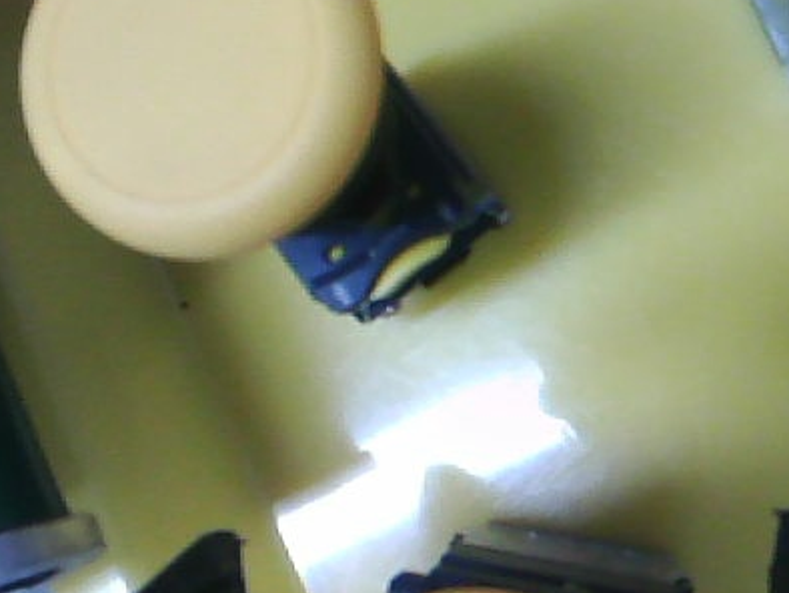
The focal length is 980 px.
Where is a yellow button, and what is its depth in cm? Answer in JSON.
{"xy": [201, 51], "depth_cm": 10.1}
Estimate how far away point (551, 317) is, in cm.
16.9
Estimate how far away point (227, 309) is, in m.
0.179
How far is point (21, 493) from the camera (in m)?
0.118
